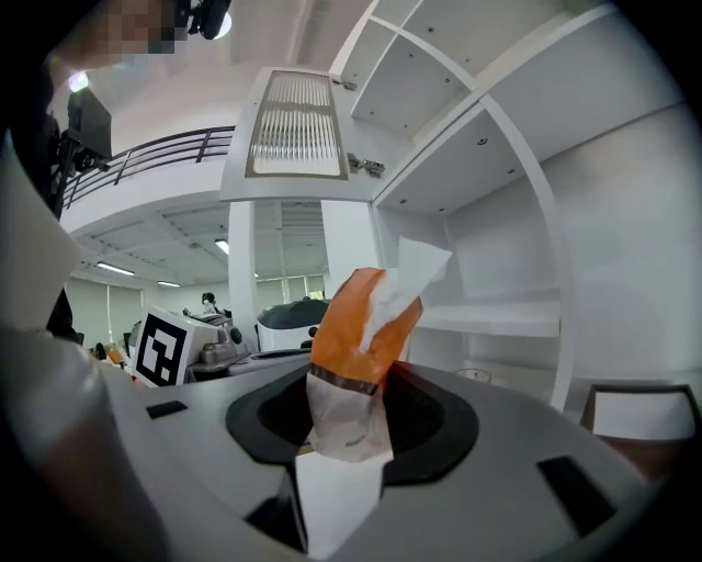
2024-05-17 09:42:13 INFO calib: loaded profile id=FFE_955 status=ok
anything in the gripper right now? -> An orange and white packet
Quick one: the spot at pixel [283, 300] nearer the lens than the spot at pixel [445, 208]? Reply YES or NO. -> NO.
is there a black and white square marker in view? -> Yes, on the left
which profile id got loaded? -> The loaded profile id is FFE_955.
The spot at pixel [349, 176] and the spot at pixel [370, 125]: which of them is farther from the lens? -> The spot at pixel [370, 125].
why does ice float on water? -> Ice is less dense than liquid water, so it floats.
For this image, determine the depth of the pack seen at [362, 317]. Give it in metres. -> Approximately 0.082 m.
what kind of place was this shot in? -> Indoor room with white shelving
